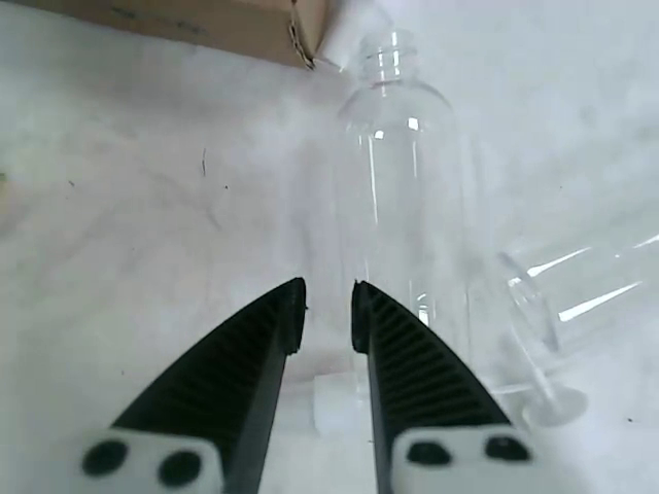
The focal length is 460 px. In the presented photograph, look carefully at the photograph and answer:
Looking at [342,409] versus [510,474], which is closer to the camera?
[510,474]

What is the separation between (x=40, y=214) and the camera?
188 millimetres

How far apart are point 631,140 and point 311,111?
0.407 feet

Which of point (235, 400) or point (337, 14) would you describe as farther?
point (337, 14)

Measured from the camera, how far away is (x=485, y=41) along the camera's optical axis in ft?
0.589

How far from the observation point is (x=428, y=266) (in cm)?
18.3

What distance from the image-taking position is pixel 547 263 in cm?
18.0

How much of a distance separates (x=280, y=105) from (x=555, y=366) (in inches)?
5.92

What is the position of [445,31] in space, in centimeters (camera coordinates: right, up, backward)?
(4.2, 8.3, -18.0)

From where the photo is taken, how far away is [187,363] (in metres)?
0.102

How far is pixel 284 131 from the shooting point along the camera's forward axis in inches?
7.44

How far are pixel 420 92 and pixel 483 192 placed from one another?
0.046m

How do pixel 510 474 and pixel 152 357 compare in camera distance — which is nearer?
pixel 510 474

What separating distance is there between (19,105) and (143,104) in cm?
5.0

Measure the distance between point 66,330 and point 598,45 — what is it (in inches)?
9.35

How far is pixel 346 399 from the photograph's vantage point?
18.9 cm

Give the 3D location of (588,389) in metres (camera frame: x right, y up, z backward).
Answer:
(0.097, -0.055, -0.181)

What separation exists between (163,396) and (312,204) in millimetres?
111

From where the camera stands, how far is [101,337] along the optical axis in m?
0.190

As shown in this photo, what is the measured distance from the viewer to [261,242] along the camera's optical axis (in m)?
0.190

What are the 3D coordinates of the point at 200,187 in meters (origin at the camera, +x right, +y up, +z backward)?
(-0.057, 0.025, -0.192)
